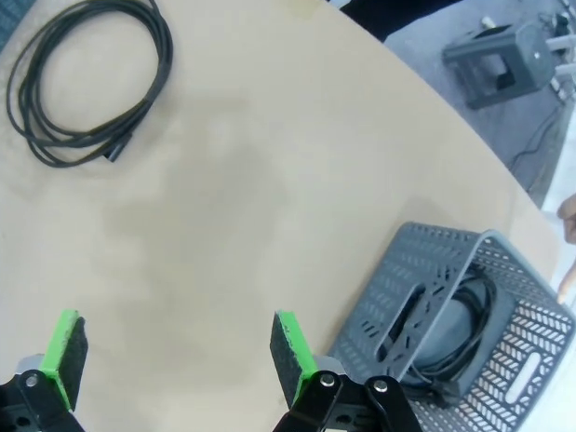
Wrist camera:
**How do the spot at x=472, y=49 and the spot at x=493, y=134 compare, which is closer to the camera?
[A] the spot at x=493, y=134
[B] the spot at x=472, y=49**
B

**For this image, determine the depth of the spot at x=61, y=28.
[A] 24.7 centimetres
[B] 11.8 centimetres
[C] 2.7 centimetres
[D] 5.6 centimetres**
A

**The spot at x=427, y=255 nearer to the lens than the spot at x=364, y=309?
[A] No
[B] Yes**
B

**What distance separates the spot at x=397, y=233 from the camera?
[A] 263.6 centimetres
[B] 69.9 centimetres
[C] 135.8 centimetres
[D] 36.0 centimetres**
D

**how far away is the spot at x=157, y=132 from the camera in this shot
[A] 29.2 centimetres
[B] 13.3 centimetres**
A

